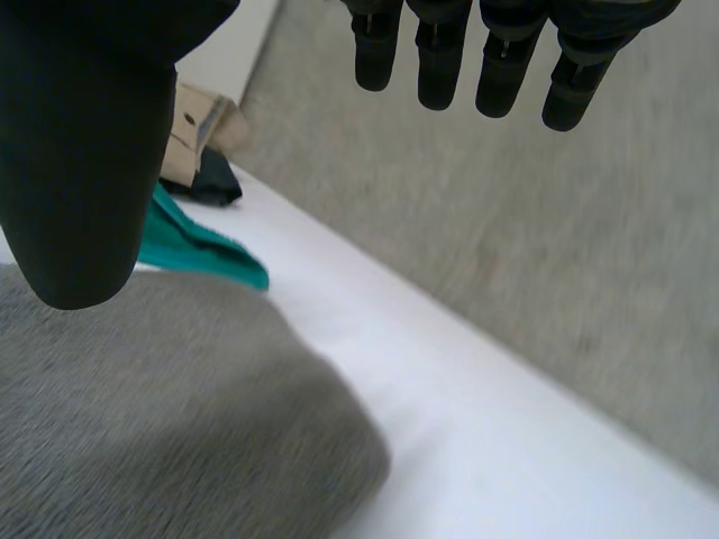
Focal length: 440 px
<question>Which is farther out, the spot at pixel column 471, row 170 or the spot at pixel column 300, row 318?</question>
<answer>The spot at pixel column 471, row 170</answer>
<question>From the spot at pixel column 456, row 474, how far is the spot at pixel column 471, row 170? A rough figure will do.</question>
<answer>~19 inches</answer>
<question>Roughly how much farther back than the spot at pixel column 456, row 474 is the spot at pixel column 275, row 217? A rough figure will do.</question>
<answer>~16 inches</answer>
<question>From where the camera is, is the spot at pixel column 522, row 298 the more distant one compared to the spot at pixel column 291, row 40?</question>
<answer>No</answer>
